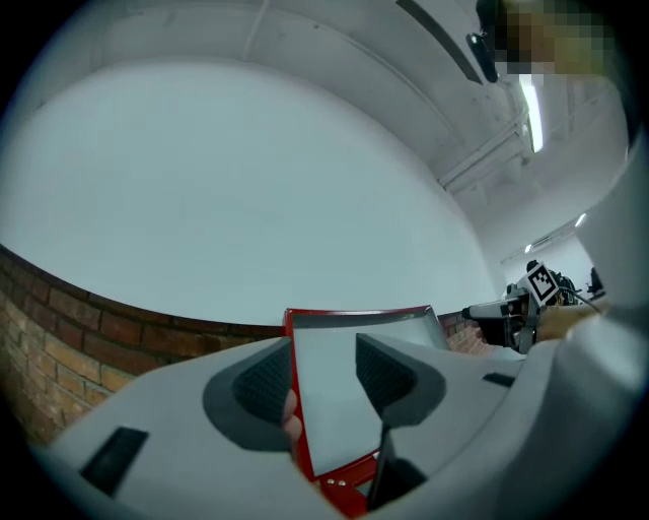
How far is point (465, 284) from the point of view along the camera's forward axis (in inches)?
29.20

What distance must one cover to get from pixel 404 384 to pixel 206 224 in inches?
11.52

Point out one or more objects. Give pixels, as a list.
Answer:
- lid [340, 407]

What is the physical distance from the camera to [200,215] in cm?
20.1

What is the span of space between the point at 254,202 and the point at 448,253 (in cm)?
94.6

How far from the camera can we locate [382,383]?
0.078m

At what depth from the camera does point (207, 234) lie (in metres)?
0.199

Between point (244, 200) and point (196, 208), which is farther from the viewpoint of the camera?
point (244, 200)

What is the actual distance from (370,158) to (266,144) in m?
0.501

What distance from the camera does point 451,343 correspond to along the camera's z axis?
0.657 m

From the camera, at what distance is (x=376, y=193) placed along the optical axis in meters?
0.503

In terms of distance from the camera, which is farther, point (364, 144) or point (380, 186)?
point (364, 144)

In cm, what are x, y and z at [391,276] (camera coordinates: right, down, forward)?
(17.2, 4.3, 37.0)

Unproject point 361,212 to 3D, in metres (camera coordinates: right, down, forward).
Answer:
(0.102, -0.130, 0.407)

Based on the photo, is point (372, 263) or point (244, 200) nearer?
point (244, 200)

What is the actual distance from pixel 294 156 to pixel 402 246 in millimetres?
412

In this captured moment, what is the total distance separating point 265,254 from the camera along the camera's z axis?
23.5 cm

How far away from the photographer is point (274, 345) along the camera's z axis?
0.098 metres
